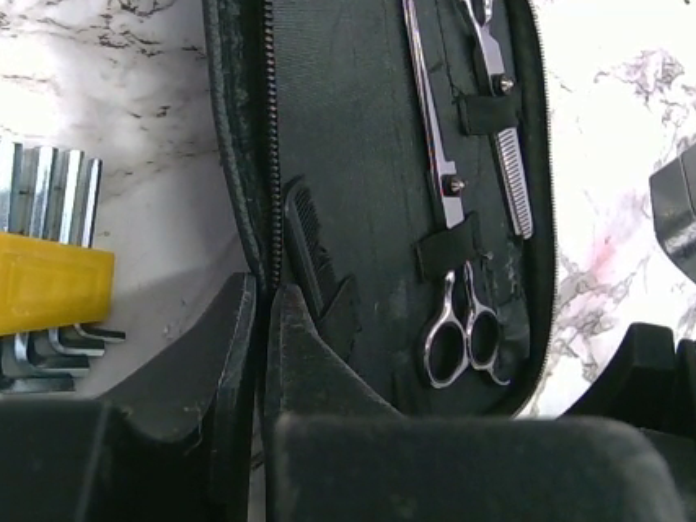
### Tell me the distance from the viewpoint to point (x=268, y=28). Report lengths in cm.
16.2 centimetres

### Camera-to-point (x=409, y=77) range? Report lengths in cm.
22.6 centimetres

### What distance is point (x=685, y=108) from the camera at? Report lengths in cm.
44.6 centimetres

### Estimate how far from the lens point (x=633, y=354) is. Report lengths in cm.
18.1 centimetres

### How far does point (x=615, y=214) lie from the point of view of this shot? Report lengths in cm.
37.8 centimetres

